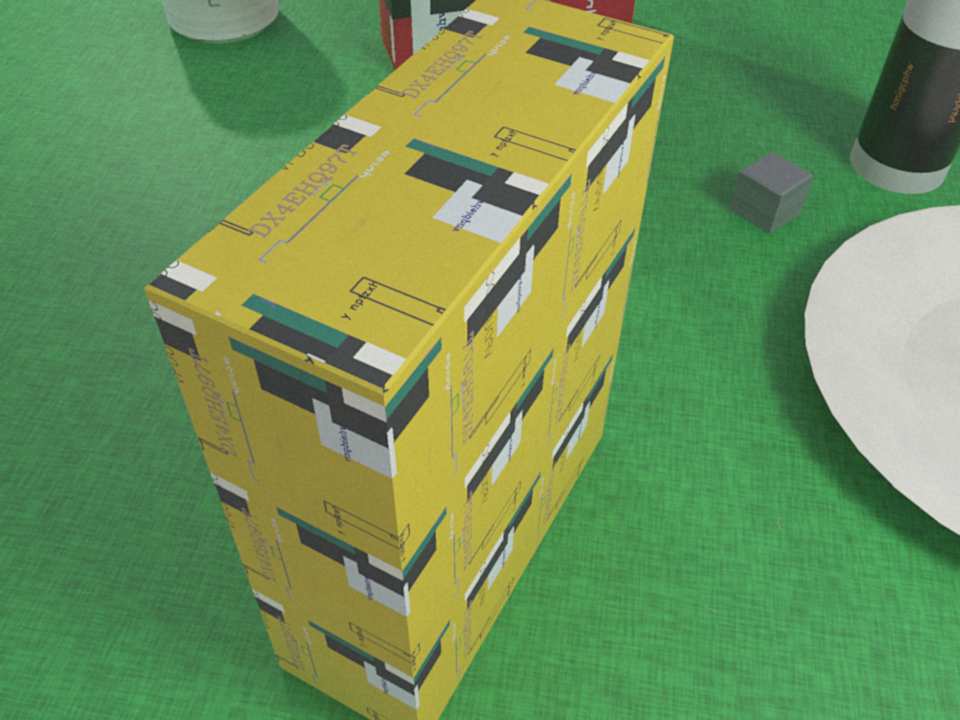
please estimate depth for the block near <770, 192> 50.6 cm
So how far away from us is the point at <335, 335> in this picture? 19.2 cm
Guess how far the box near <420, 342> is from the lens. 19.1 cm
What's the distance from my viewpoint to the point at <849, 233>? 52.4 cm
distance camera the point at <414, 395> 19.8 cm
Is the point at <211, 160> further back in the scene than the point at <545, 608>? yep
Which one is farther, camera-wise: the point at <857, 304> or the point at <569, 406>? the point at <857, 304>
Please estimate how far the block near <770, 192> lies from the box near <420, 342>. 36.9 cm
